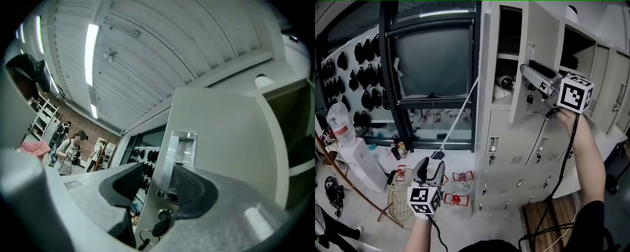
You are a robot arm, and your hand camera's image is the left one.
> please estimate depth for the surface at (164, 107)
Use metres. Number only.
1.55
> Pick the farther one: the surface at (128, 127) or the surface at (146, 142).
surface at (128, 127)
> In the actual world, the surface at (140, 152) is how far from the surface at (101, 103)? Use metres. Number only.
2.30
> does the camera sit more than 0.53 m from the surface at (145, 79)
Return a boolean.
True
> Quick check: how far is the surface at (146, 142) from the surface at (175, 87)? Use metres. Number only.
1.85
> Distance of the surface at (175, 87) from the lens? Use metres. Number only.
1.28
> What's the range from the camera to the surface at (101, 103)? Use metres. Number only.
2.31
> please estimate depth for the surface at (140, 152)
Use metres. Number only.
2.05
